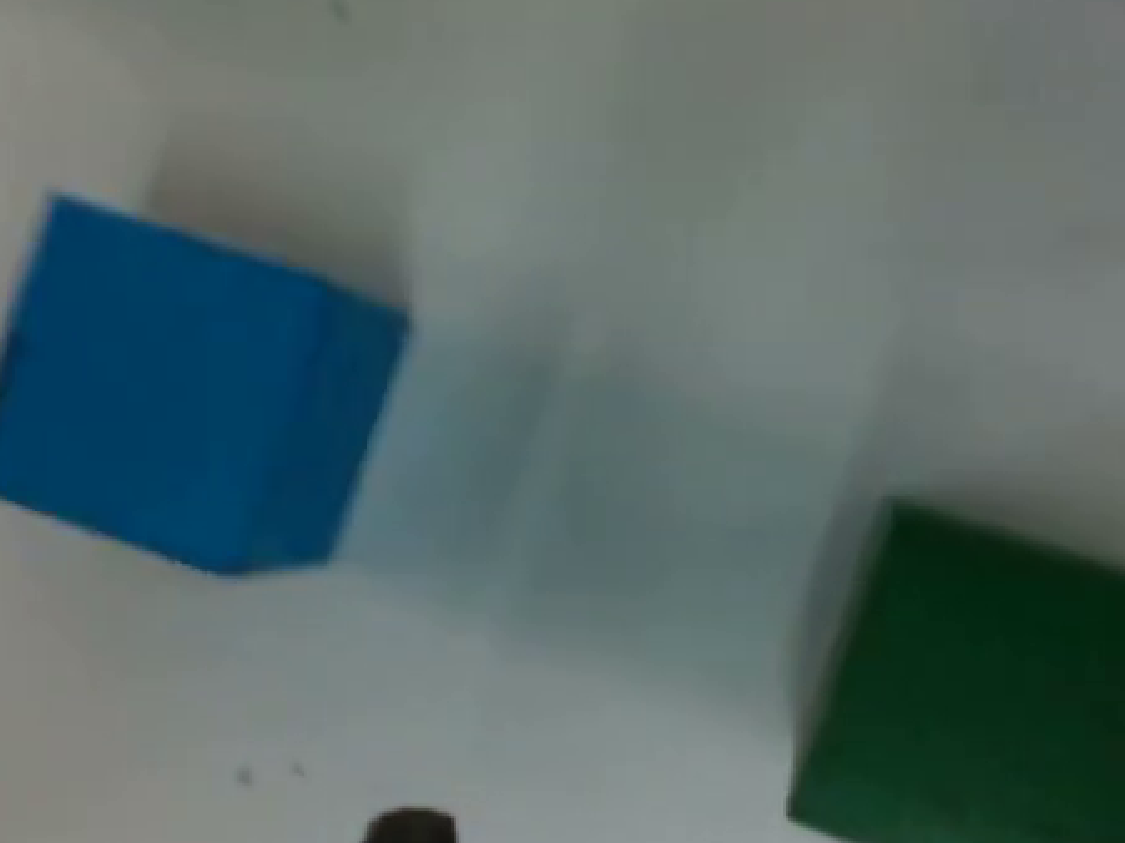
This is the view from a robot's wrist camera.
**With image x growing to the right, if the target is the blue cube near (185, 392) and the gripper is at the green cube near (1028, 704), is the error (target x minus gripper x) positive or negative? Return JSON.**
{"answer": "negative"}

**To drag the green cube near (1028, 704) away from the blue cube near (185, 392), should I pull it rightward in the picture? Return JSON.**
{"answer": "yes"}

